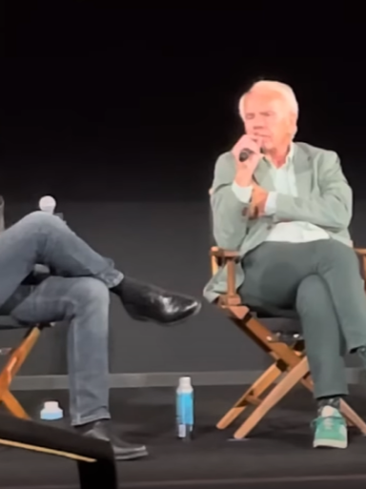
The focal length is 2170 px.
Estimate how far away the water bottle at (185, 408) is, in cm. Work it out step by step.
Endpoints: (185, 376), (184, 439)
Physical span ~ 18.9 cm
Span in the image = sqrt((185 - 184)**2 + (439 - 376)**2) = 63 px
Distance from the camera = focal length * physical span / span in the image = 2170 * 18.9 / 63 = 651.0 cm
